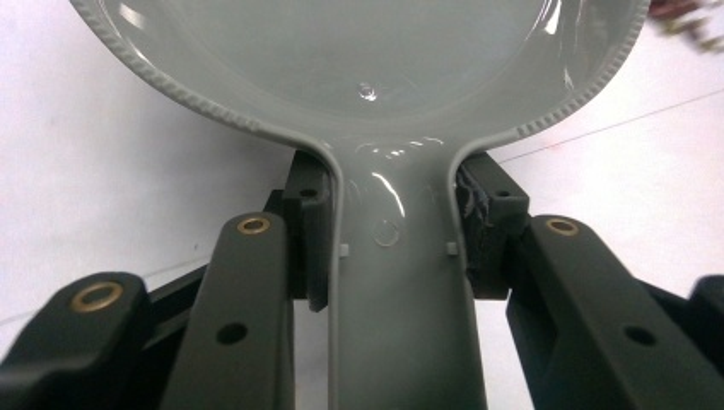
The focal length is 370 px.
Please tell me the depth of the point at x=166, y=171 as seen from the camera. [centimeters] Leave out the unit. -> 13.6
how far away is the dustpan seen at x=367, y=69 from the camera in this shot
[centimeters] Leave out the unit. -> 11.7
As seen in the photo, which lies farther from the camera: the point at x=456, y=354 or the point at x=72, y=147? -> point at x=72, y=147
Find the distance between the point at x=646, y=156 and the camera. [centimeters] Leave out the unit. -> 18.2
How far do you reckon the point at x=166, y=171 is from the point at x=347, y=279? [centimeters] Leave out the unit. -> 9.1
